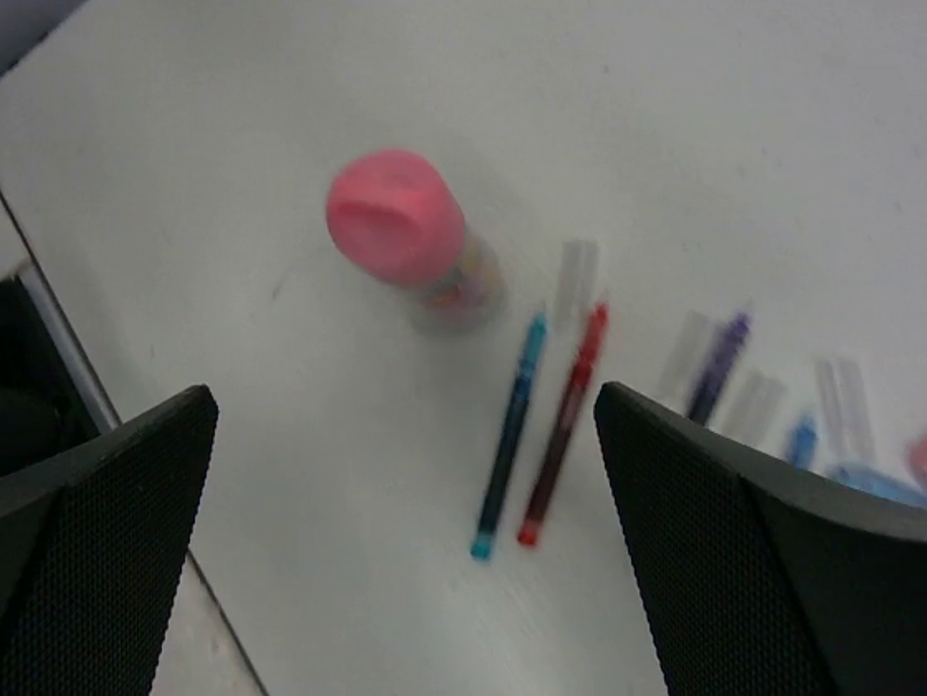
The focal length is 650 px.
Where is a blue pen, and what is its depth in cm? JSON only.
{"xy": [536, 333], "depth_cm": 30.9}
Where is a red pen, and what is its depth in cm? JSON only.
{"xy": [587, 356], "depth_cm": 30.0}
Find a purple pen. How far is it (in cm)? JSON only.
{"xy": [722, 357], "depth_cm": 28.7}
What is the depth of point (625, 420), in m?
0.135
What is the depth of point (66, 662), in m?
0.088
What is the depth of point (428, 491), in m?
0.311
